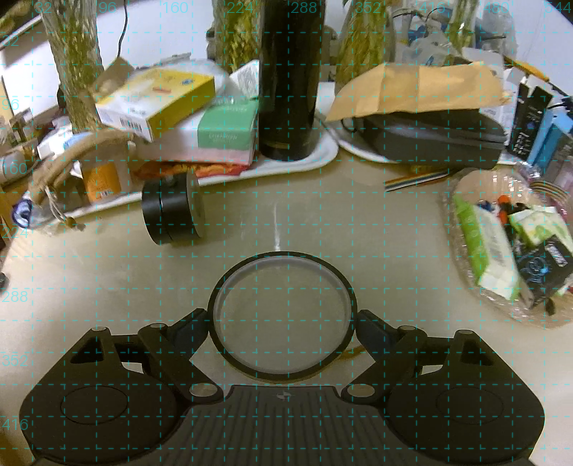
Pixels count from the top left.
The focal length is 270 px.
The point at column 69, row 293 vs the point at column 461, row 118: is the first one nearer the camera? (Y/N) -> Y
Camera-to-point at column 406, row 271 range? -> ~21.4 cm
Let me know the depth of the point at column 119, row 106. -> ~21.6 cm
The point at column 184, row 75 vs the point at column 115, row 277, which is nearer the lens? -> The point at column 115, row 277
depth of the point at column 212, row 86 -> ~25.3 cm
